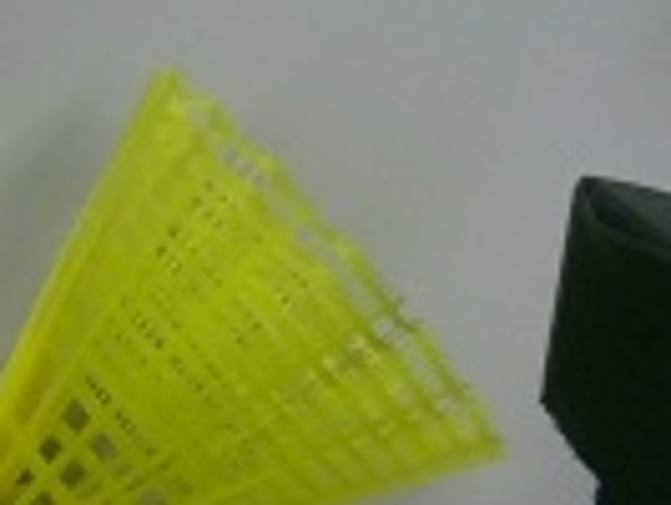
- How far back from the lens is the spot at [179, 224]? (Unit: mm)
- 121 millimeters
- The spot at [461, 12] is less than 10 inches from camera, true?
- yes
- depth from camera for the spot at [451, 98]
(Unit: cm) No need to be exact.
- 19 centimeters
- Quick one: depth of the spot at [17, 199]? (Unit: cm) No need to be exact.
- 17 centimeters
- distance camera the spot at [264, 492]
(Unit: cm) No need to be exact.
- 13 centimeters
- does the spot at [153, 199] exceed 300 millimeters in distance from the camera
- no
